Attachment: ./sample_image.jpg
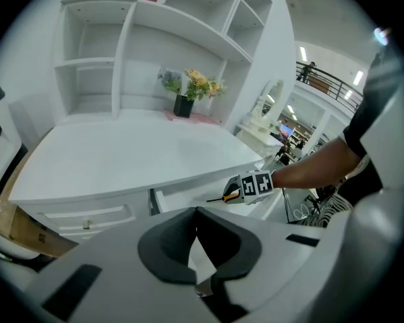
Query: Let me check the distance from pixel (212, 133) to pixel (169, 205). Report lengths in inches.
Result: 17.4
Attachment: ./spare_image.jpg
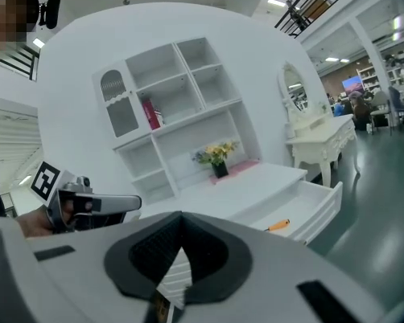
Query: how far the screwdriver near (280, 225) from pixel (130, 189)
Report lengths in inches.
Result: 44.3
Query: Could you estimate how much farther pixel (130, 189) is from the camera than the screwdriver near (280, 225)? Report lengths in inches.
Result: 20.4
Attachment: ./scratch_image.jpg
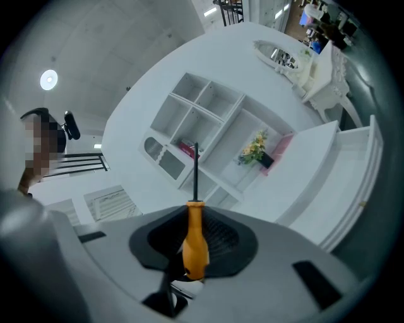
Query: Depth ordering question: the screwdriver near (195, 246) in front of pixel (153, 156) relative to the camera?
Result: yes
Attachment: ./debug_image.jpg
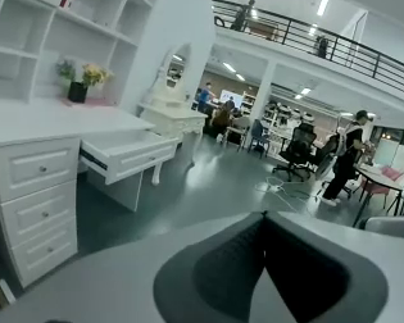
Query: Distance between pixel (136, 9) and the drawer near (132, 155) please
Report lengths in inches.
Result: 46.6
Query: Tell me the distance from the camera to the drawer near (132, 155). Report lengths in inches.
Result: 38.7
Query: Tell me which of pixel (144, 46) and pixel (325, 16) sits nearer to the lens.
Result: pixel (144, 46)
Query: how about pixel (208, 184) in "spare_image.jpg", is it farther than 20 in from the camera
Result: yes
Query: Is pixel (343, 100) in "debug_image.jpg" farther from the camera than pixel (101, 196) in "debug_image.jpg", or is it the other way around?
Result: pixel (343, 100) in "debug_image.jpg"
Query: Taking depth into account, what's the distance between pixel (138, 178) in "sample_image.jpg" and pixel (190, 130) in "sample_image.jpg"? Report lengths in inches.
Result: 14.5
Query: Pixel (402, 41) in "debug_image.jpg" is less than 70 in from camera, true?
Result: no
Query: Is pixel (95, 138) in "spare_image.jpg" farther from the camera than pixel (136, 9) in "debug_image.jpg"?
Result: no
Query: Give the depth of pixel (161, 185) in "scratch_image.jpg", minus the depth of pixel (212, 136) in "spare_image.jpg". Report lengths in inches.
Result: 7.0
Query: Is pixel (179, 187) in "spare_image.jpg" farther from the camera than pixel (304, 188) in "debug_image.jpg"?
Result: no
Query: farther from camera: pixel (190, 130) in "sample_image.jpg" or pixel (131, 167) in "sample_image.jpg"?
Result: pixel (190, 130) in "sample_image.jpg"
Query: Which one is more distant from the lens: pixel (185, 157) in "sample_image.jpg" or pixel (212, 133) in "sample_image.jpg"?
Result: pixel (212, 133) in "sample_image.jpg"
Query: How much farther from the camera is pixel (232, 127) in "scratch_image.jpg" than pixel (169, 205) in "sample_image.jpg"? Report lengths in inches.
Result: 23.4
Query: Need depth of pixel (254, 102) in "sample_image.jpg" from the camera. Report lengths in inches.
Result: 43.9
